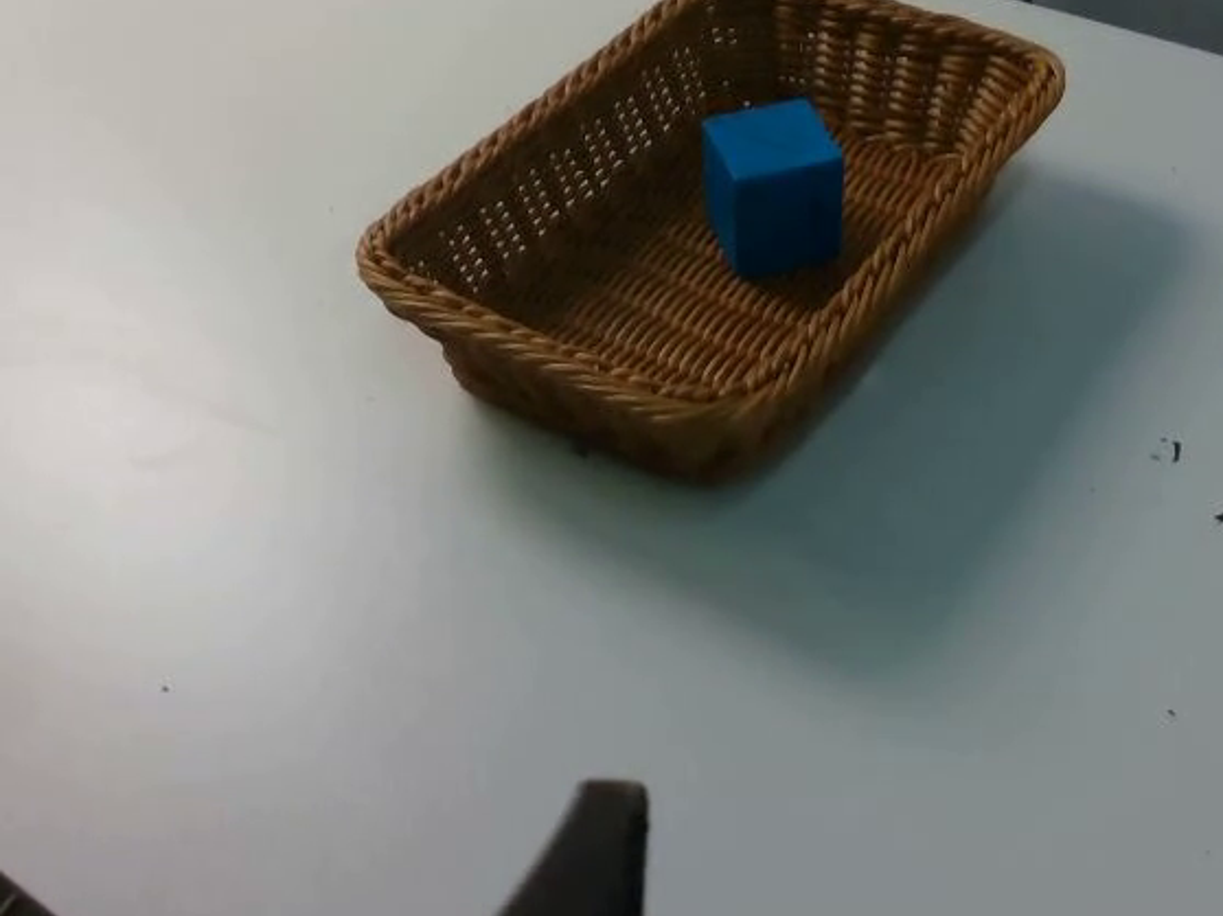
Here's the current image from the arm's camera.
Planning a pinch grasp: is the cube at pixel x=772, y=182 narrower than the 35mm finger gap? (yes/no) no
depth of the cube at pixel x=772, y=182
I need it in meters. approximately 0.552m
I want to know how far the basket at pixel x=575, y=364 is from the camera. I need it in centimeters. approximately 47.3cm
